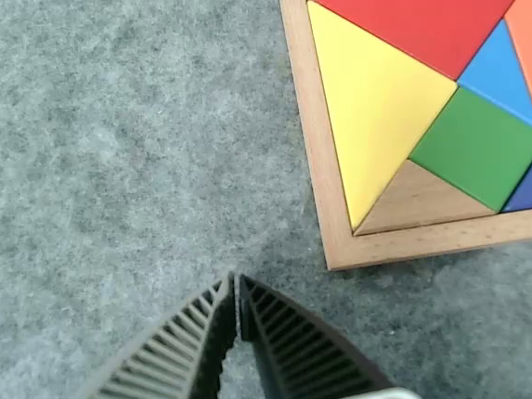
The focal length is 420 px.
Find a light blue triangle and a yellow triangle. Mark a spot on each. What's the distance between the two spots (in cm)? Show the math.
Light blue triangle: pixel (494, 76), depth: about 15.6 cm
Yellow triangle: pixel (384, 96), depth: about 15.6 cm
Offset across the image: about 4.1 cm
Depth offset = 15.6 - 15.6 = 0.0 cm
Distance = sqrt(offset across the image^2 + depth offset^2) = sqrt(4.1^2 + 0.0^2) = 4.1 cm
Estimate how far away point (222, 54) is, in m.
0.175
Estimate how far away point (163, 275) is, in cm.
15.5
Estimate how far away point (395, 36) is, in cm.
16.1
